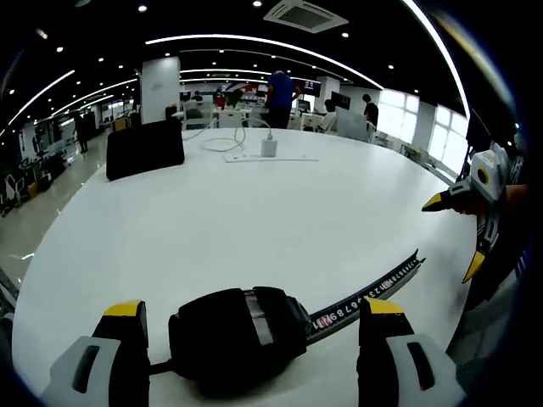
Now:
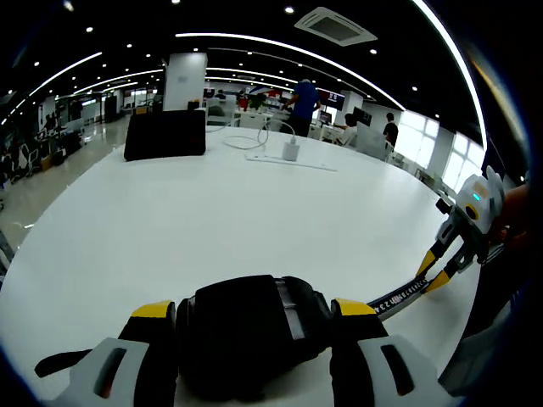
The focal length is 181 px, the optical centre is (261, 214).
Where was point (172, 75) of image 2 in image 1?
[147, 83]
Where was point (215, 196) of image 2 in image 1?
[199, 204]
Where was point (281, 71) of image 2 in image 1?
[255, 65]
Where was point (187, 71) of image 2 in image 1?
[161, 77]
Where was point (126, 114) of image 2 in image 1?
[106, 129]
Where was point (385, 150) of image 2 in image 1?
[367, 131]
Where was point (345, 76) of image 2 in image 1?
[320, 62]
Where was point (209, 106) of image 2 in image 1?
[187, 109]
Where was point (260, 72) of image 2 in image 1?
[234, 68]
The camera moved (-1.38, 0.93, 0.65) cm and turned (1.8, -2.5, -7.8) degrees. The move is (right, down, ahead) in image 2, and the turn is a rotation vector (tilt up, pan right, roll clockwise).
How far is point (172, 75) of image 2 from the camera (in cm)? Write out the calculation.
Same point in image 1: (147, 83)
Lens distortion: too large to triangulate
Estimated depth ≈ 351.4 cm
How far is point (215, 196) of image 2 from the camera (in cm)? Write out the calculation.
Same point in image 1: (199, 204)
Lens distortion: small
With the camera's turn undone = (199, 204) rotated by (-1.8, 2.5, 7.8) degrees = (209, 202)
Disparity in x = 209 - 215 = -6 px, too small to triangulate
Estimated depth ≈ 28.5 cm
